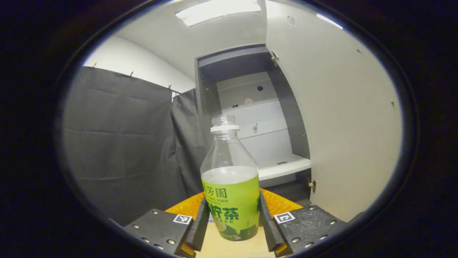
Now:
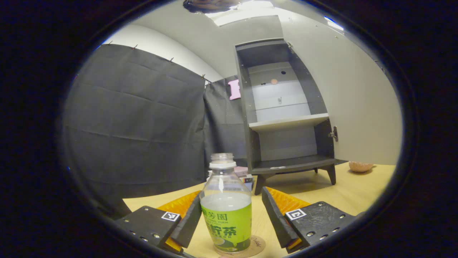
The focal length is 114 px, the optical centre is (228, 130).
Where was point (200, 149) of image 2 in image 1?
[177, 175]
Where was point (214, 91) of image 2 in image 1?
[182, 105]
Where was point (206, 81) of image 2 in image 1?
[174, 92]
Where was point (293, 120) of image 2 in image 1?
[271, 178]
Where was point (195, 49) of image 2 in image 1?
[162, 54]
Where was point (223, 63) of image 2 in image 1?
[192, 67]
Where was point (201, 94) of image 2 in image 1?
[169, 111]
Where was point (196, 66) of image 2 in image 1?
[161, 75]
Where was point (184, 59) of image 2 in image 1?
[146, 69]
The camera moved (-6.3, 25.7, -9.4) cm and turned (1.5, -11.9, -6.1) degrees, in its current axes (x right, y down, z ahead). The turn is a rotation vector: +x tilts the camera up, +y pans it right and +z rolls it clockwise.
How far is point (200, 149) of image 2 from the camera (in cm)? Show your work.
Match in image 1: (177, 175)
Lens distortion: too large to triangulate
Depth by eye ≈ 116.4 cm
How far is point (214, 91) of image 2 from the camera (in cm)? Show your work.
Match in image 1: (182, 105)
Lens distortion: too large to triangulate
Depth by eye ≈ 146.4 cm
